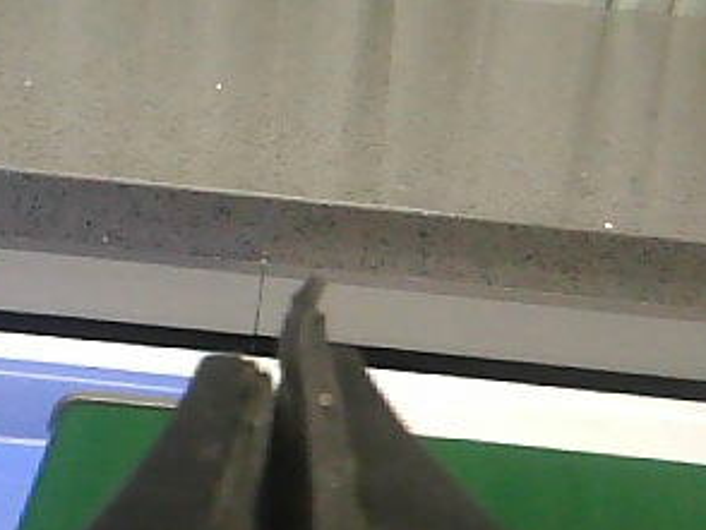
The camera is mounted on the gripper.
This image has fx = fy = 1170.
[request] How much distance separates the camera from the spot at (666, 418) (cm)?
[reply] 64.8
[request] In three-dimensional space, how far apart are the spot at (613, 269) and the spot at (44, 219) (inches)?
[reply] 11.8
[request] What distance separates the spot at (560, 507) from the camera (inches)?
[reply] 17.3
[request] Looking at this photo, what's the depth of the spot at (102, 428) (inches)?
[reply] 17.5
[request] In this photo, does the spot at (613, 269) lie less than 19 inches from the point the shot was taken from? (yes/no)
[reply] No.
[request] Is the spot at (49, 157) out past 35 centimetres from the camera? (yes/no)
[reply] Yes.
